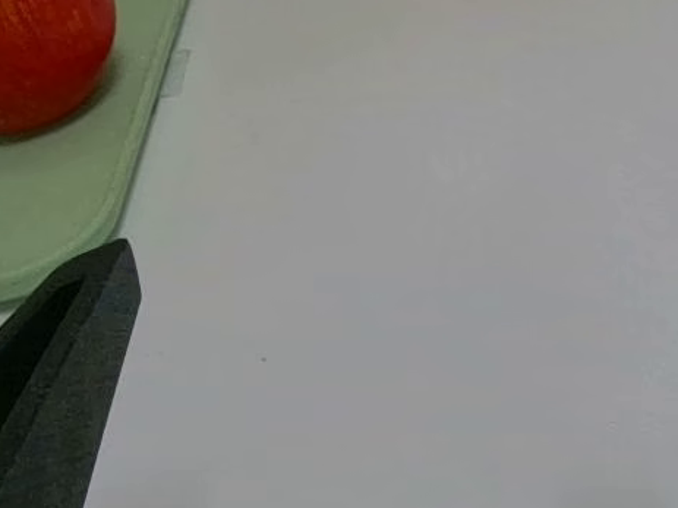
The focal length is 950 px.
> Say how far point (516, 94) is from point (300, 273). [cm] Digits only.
10.7
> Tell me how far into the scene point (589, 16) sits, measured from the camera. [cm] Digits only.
35.8
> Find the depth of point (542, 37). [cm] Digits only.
35.1
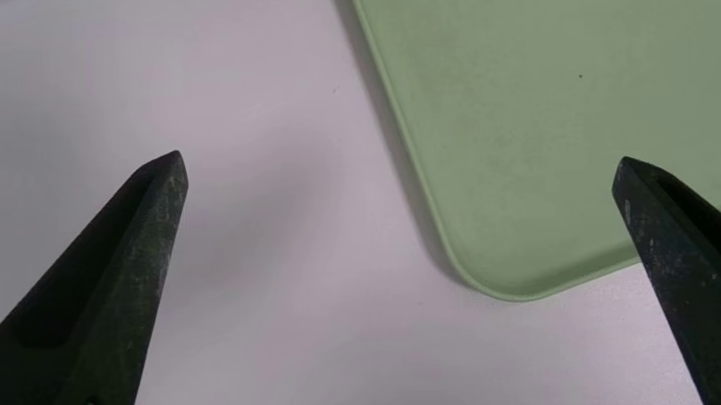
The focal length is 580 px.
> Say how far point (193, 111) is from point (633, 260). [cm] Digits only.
21.2
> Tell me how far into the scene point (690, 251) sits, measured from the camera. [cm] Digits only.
9.5
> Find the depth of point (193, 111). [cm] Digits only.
26.9
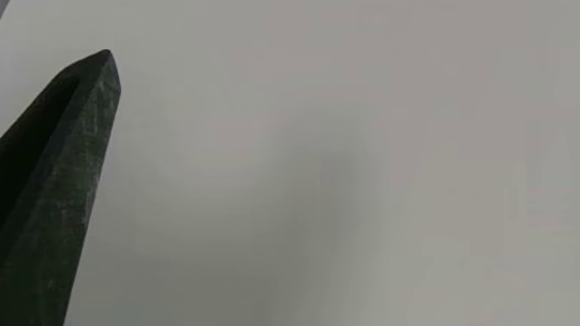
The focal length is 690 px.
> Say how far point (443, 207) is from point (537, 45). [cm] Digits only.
8.3
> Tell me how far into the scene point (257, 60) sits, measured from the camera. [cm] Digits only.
29.4
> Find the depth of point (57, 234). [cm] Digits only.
9.4
